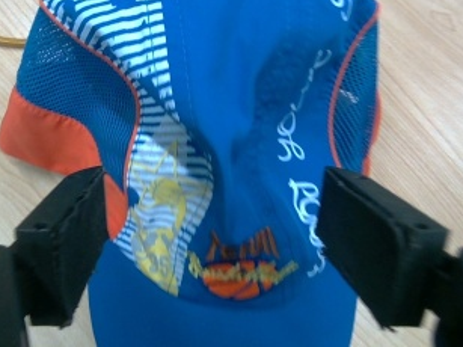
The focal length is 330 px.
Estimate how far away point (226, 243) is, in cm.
12.6
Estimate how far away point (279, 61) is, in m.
0.115
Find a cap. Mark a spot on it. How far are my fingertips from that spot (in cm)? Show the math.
Where the fingertips would meet: pixel (210, 184), depth ≈ 11.2 cm
Cap: pixel (195, 86), depth ≈ 10.9 cm
Forward = object depth - fingertip depth = 10.9 - 11.2 = -0.3 cm
Right of the fingertips ≈ -0.5 cm
Down from the fingertips ≈ -3.3 cm
Distance = √(forward² + right² + down²) = √((-0.3)² + (-0.5)² + (-3.3)²) = 3.4 cm
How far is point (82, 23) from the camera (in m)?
0.120
